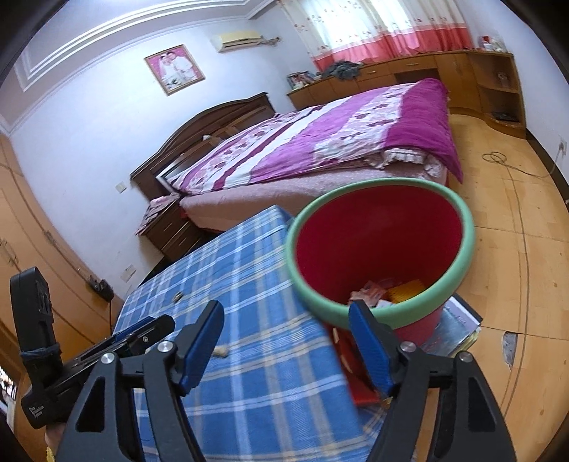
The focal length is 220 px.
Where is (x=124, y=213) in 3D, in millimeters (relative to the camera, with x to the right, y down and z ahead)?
(-1535, -317, 1650)

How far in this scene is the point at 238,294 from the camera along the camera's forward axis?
335mm

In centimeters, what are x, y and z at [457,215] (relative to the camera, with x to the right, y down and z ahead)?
(20.5, -3.8, 19.9)

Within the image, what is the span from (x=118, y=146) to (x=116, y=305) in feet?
4.922

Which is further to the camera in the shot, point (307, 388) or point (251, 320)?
point (251, 320)

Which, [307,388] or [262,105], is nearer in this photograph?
[307,388]

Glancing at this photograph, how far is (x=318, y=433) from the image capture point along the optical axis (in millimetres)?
140

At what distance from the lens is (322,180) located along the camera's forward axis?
0.725 metres

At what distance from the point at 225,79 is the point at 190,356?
310.5cm

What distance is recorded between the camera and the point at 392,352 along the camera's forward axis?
70 millimetres

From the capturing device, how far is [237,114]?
7.521 ft

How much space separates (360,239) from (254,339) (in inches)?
9.88

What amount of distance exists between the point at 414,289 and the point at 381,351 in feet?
1.260

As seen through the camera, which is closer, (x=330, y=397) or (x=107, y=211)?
(x=330, y=397)

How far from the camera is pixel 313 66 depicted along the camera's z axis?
2.540m

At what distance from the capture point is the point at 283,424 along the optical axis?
6.26 inches

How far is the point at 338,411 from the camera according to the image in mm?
149

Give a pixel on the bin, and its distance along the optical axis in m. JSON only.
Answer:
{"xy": [380, 245], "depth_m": 0.380}
